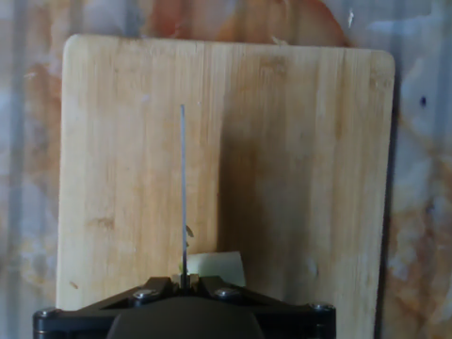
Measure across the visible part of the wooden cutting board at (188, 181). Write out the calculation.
True size: about 23.3 cm
Endpoints: (62, 173), (383, 195)
Size in pixels = sqrt((383 - 62)^2 + (195 - 173)^2) = 322 px
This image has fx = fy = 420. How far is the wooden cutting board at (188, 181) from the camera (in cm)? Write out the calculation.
Distance = focal length * true size / size in pixels = 420 * 23.3 / 322 = 30.4 cm
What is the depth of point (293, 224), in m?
0.312
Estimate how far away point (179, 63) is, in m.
0.298
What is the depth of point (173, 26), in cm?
31.3
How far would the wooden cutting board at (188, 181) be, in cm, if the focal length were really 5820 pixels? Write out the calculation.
Distance = focal length * true size / size in pixels = 5820 * 23.3 / 322 = 421.1 cm
